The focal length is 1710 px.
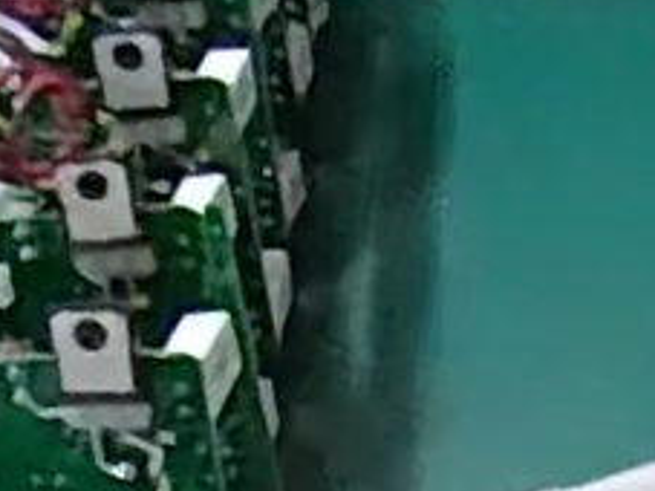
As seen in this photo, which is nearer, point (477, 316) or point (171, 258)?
point (171, 258)

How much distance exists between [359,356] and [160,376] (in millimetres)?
91

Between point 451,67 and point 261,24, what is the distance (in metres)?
0.072

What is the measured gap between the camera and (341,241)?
0.449 metres

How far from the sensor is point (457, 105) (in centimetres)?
47.3

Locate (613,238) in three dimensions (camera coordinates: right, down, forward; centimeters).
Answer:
(7.3, -0.2, 43.2)

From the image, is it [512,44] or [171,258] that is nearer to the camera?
[171,258]

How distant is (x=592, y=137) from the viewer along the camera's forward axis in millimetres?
454

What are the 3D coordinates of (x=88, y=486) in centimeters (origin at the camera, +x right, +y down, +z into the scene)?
(-4.8, 4.9, 35.7)

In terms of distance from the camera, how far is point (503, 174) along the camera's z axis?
454 mm

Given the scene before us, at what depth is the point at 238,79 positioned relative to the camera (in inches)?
15.58

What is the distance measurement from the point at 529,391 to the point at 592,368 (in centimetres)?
1.6

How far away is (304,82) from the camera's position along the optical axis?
1.563 feet

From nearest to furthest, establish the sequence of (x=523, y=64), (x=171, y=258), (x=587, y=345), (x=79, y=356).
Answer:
(x=79, y=356) < (x=171, y=258) < (x=587, y=345) < (x=523, y=64)

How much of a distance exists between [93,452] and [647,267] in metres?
0.150

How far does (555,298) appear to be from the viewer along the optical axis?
42.5cm

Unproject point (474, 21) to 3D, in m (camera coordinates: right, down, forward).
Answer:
(0.042, -0.064, 0.491)

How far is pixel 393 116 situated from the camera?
0.473m

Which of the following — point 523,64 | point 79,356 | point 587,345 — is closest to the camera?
point 79,356

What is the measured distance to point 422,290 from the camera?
437 millimetres

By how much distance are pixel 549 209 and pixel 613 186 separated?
0.018m
